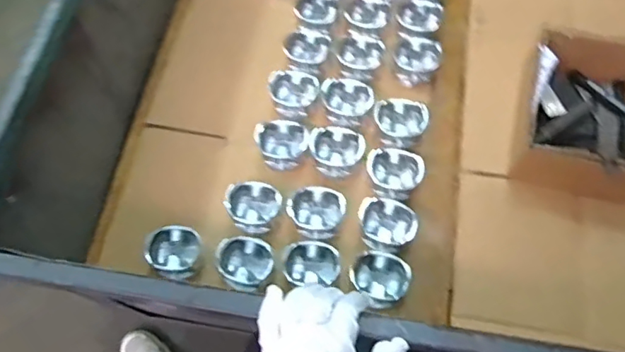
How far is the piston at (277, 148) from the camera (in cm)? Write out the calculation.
Edges: (254, 140), (308, 140)
True span ≈ 8.2 cm
Apparent span = 308 − 254 = 54 px
Focal length ≈ 520 px
Depth = focal length × true span ÷ apparent span = 520 × 8.2 ÷ 54 = 79.0 cm
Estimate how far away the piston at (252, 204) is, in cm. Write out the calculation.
Edges: (223, 203), (282, 203)
True span ≈ 8.7 cm
Apparent span = 282 − 223 = 59 px
Depth = focal length × true span ÷ apparent span = 520 × 8.7 ÷ 59 = 76.7 cm
